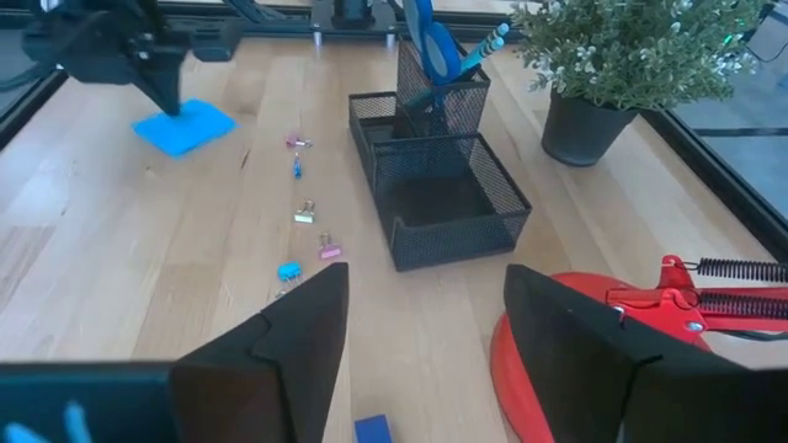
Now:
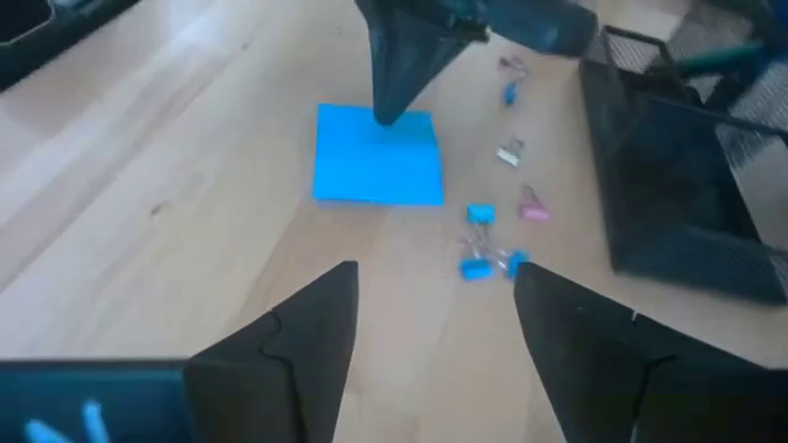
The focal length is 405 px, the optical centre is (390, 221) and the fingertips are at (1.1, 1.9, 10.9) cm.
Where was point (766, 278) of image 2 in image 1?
[501, 236]
